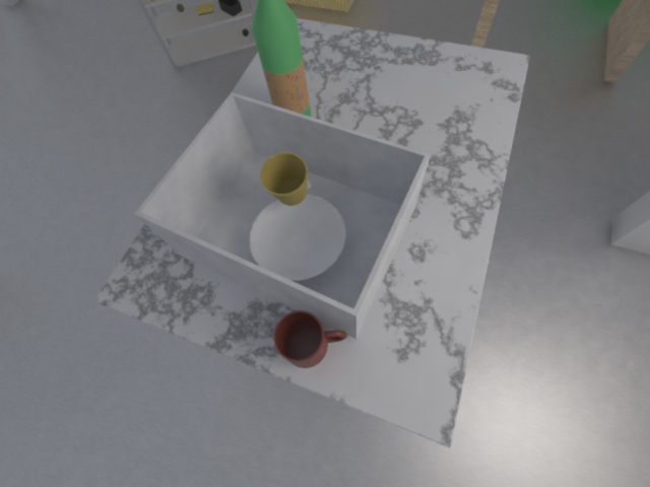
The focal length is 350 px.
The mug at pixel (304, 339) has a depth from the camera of 63.2 cm.
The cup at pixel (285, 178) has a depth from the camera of 68.1 cm.
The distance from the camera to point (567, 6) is 214.6 cm.
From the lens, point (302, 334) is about 63.6 cm away.
